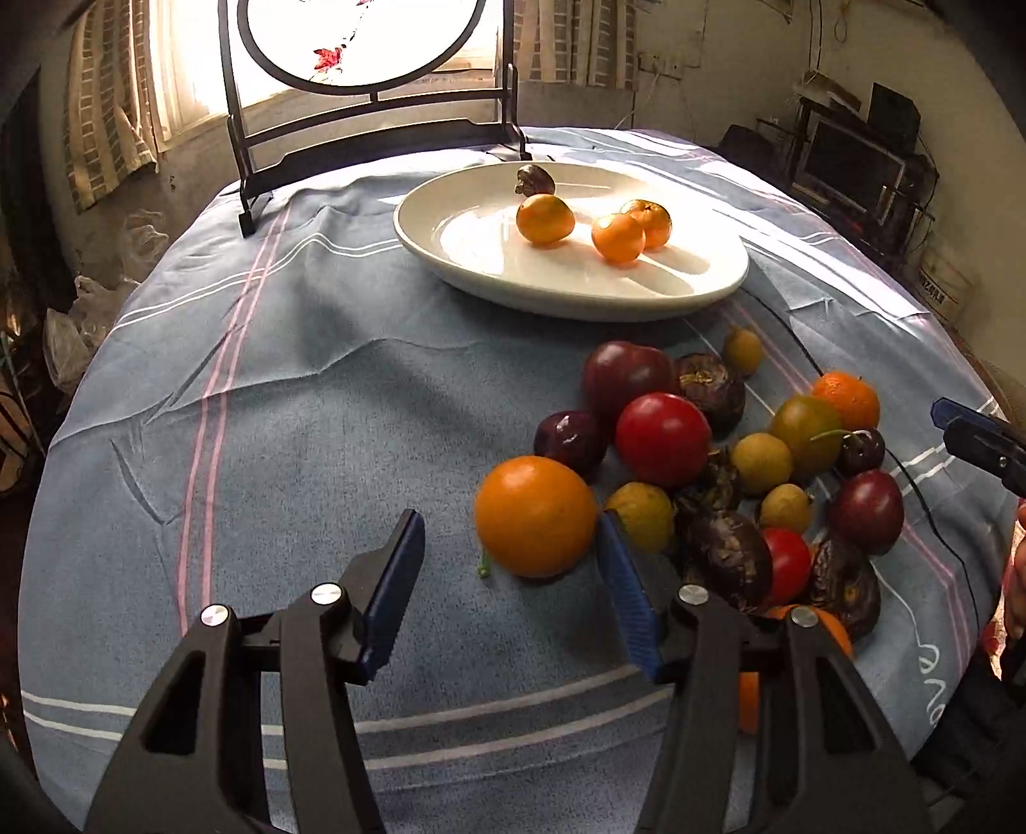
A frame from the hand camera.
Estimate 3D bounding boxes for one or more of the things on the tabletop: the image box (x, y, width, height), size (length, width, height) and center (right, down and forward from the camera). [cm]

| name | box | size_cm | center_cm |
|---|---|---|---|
| red tomato | [615, 393, 96, 95] | [3.3, 2.4, 3.9] | [5.0, 1.6, 13.4] |

